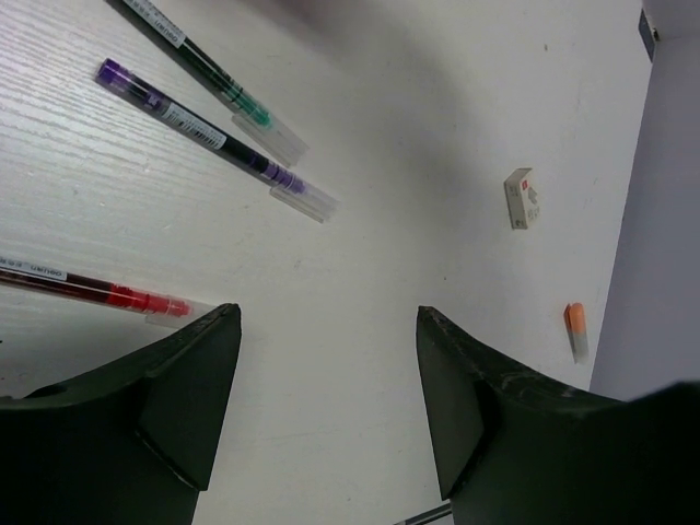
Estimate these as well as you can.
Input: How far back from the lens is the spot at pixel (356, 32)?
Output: The depth is 26.8 centimeters.
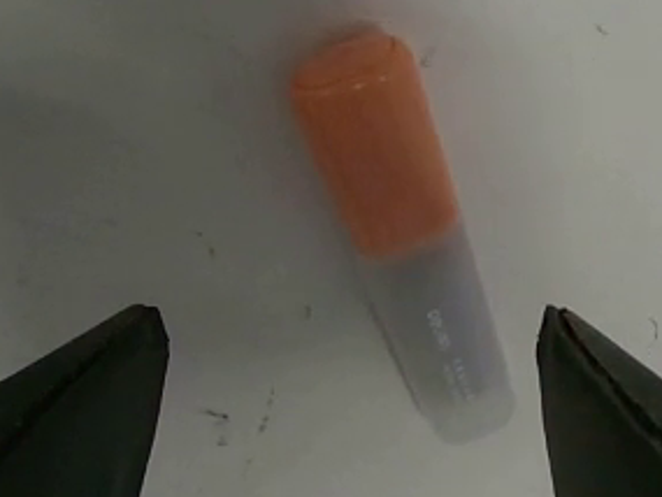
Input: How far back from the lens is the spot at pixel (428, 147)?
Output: The depth is 17.4 centimeters.
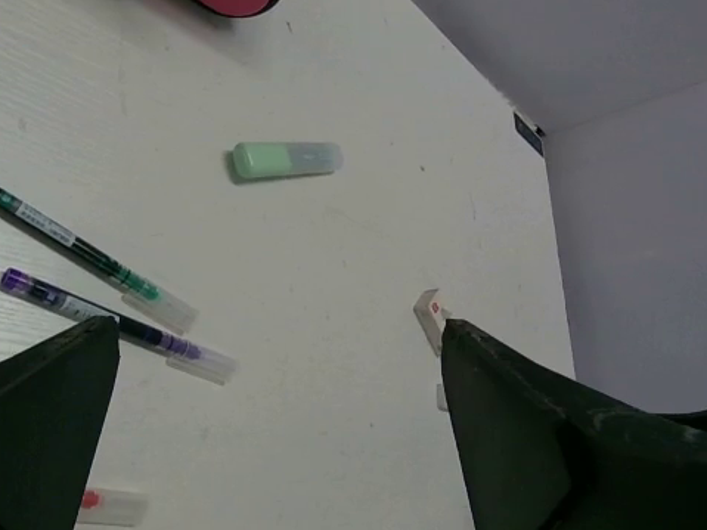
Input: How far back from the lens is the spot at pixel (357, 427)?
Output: The depth is 43.4 centimeters.
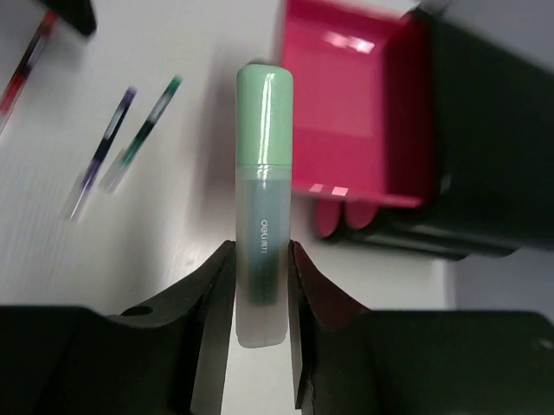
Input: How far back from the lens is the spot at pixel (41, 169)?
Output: The depth is 29.9 centimeters.
